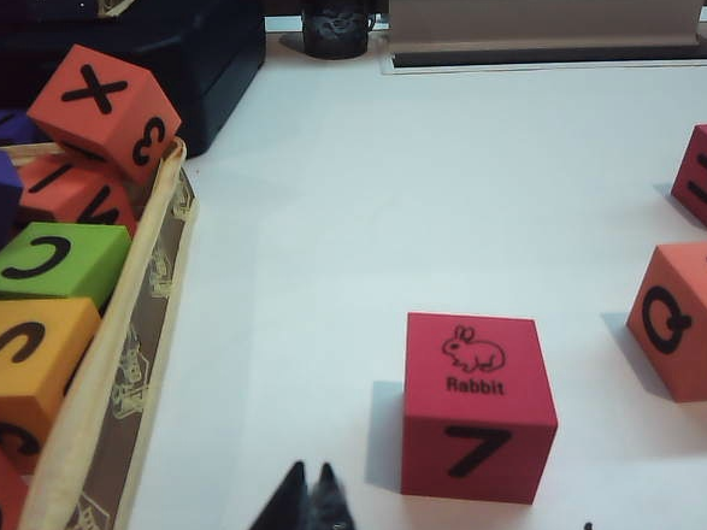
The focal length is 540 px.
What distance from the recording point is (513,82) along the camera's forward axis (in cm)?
54.7

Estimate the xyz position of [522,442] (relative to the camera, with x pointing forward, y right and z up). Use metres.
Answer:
(0.186, 0.057, -0.061)

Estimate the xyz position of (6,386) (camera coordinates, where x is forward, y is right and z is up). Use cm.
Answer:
(19.5, -12.1, -4.2)

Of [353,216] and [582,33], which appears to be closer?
[353,216]

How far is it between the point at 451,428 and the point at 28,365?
0.502 feet

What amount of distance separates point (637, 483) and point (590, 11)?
59.4 centimetres

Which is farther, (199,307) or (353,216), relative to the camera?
(353,216)

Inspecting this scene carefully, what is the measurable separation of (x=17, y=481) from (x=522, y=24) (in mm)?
655

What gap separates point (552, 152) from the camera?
0.431 metres

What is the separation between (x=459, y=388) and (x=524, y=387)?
23 millimetres

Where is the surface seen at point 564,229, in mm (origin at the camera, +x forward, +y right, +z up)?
(349, 135, 23)

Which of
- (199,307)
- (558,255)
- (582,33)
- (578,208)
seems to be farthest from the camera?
(582,33)

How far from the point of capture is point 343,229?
1.168 feet

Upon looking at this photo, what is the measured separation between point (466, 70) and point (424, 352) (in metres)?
0.452

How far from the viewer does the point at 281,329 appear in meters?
0.287

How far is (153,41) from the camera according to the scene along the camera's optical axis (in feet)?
1.258

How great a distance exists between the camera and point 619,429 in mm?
233

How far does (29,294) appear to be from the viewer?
9.20 inches

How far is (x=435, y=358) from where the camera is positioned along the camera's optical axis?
202 mm

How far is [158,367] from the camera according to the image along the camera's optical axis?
0.264 meters

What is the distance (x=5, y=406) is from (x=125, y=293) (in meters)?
0.064

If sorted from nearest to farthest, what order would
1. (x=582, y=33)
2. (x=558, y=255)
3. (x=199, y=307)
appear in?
(x=199, y=307), (x=558, y=255), (x=582, y=33)
